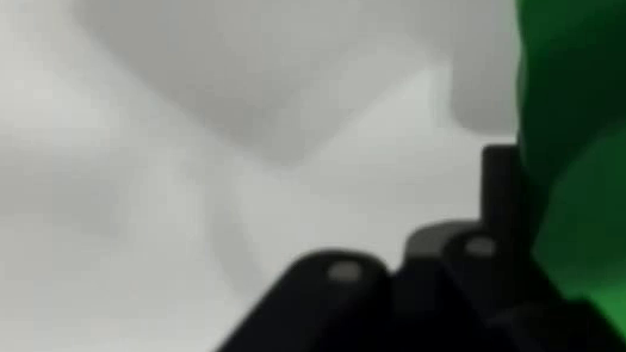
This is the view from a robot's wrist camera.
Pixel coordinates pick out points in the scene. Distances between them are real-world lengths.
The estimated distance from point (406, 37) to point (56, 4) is 3.5 in.
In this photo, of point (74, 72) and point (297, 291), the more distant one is point (74, 72).
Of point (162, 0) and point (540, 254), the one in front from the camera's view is point (540, 254).
